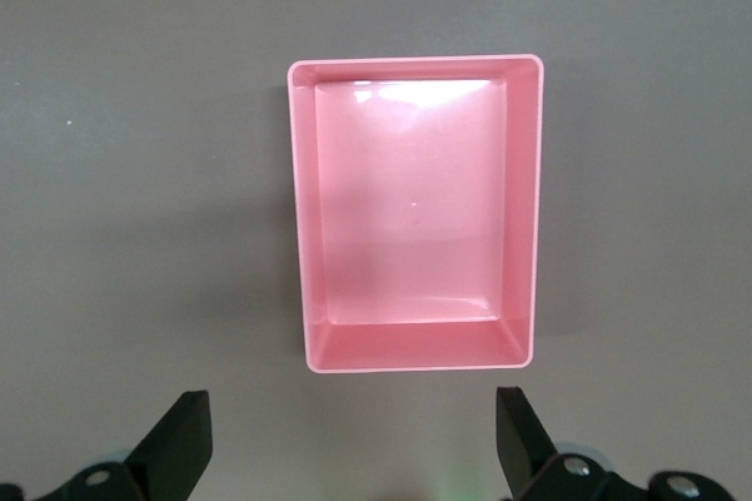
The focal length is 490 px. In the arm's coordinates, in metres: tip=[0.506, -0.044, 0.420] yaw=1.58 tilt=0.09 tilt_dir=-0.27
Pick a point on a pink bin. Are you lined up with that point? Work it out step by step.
Pink bin: pixel (417, 149)
Going straight down, the gripper lands at: (381, 200)
Error right in the image ≈ 0.043 m
Error up in the image ≈ 0.060 m
Image right, in the arm's axes = (cos(yaw), sin(yaw)) = (cos(1.58), sin(1.58)) = (-0.009, 1.000)
Image up, in the arm's axes = (-sin(yaw), cos(yaw)) = (-1.000, -0.009)
Move = error right * image right + error up * image up = 0.043 * (-0.009, 1.000) + 0.060 * (-1.000, -0.009) = (-0.060, 0.042) m
Goal = tip + move = (0.506, -0.044) + (-0.060, 0.042) = (0.446, -0.002) m
Distance to move = sqrt((-0.060)^2 + 0.042^2) = 0.073 m
Lined up (within 0.02 m)? 0.073 >= 0.02, so no
